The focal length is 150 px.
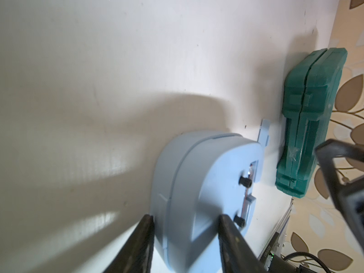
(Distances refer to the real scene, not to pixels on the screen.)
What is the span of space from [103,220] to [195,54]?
0.10 meters

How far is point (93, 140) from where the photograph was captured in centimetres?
7.1

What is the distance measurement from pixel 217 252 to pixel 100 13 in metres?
0.14

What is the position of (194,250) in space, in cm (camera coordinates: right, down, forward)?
(0.7, 5.7, 8.2)

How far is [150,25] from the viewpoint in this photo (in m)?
0.07

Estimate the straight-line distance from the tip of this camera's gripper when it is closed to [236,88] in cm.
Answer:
11.0

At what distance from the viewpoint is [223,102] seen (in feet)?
0.41

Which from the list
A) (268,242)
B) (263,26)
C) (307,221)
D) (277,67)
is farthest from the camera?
(307,221)

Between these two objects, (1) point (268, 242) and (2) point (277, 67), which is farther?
(1) point (268, 242)

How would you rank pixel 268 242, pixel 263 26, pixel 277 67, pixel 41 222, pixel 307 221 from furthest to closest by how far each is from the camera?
pixel 307 221 → pixel 268 242 → pixel 277 67 → pixel 263 26 → pixel 41 222

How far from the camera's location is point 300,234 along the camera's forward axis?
61.4 centimetres

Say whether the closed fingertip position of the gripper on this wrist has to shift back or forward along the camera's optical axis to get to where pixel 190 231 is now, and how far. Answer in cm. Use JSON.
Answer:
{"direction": "back", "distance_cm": 1.9}

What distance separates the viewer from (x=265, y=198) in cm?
30.6

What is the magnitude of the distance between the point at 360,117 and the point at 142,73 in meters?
0.70

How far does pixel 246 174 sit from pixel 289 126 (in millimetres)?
208

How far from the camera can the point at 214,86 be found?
0.11 metres

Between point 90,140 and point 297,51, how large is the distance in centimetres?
32.8

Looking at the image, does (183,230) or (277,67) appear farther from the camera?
(277,67)

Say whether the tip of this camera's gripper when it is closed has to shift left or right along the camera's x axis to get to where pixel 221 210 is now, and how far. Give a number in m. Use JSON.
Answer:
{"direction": "right", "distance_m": 0.022}

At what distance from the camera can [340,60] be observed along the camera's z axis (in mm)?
233

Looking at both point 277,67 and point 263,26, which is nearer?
point 263,26

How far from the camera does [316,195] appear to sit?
55.9 centimetres

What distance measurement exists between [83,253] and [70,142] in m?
0.06

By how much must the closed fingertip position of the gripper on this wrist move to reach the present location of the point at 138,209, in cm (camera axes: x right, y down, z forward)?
(-3.0, -0.7, 0.3)

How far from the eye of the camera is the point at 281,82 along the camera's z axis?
230mm

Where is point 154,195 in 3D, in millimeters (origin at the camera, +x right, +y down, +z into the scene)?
(-17, 35, 96)

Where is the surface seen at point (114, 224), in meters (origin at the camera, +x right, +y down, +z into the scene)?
(-0.038, 0.047, 0.088)
